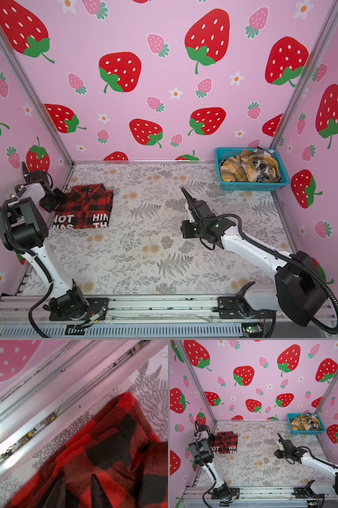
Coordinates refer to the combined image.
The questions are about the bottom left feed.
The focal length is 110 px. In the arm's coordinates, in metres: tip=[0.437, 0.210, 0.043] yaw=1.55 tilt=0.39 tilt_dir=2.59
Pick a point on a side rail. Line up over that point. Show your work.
Side rail: pixel (29, 411)
Where the gripper would land: (77, 479)
Error right in the image: about -0.043 m
Error up in the image: about 0.055 m
Image right, in the arm's axes = (cos(yaw), sin(yaw)) = (cos(1.55), sin(1.55)) = (0.021, 1.000)
Image up, in the arm's axes = (-sin(yaw), cos(yaw)) = (-1.000, 0.021)
Move = error right * image right + error up * image up = -0.043 * (0.021, 1.000) + 0.055 * (-1.000, 0.021) = (-0.056, -0.042) m
New position = tip + move = (0.437, 0.210) + (-0.056, -0.042) = (0.381, 0.168) m
Length of the move = sqrt((-0.056)^2 + (-0.042)^2) = 0.070 m
Lined up to begin with (within 0.02 m)? 0.070 >= 0.02, so no
